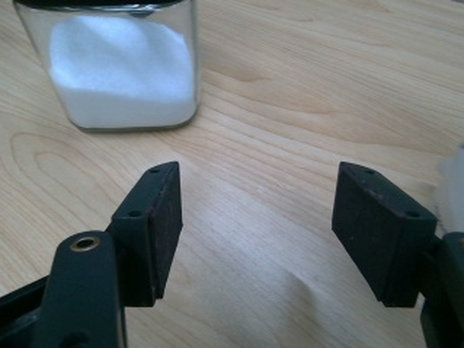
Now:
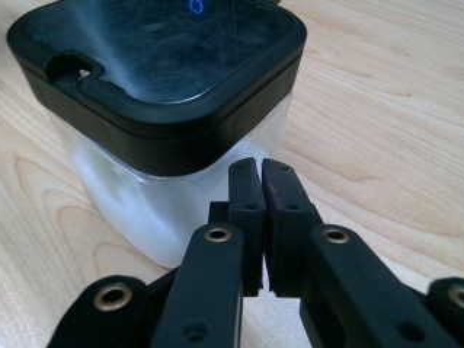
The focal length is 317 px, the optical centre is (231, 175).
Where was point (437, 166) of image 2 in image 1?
[322, 68]
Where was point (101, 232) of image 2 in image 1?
[18, 126]
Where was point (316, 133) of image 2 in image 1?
[219, 51]
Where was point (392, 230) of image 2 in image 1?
[270, 112]
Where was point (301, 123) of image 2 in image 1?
[208, 44]
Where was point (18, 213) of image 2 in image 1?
out of view
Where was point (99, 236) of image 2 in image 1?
[16, 129]
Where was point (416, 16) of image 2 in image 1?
out of view
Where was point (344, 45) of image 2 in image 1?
out of view
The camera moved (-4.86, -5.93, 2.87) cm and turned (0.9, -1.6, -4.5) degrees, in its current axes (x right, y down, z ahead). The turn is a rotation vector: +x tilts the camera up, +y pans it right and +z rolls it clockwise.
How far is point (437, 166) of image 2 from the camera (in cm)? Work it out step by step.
In image 1: (322, 68)
Lens distortion: small
Without the rotation = (322, 68) rotated by (-0.9, 1.6, 4.5) degrees = (339, 80)
Shift in x = 339 - 437 = -98 px
Pixels from centre = 339 - 231 = 108 px
Depth = (focal length * move right - pixels from centre * move ahead) / shift = (317 * (-4.86) - 108 * 2.87) / (-98) = (-1540.62 - 309.96) / (-98) = -1850.58 / (-98) = 18.9 cm
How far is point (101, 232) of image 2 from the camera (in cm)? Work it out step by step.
In image 1: (18, 126)
Lens distortion: small
Without the rotation = (18, 126) rotated by (-0.9, 1.6, 4.5) degrees = (35, 116)
Shift in y = 116 - 232 = -116 px
Pixels from centre = 116 - 175 = -59 px
Depth = (focal length * move down - pixels from centre * move ahead) / shift = (317 * (-5.93) - (-59) * 2.87) / (-116) = (-1879.81 - (-169.33)) / (-116) = -1710.48 / (-116) = 14.7 cm
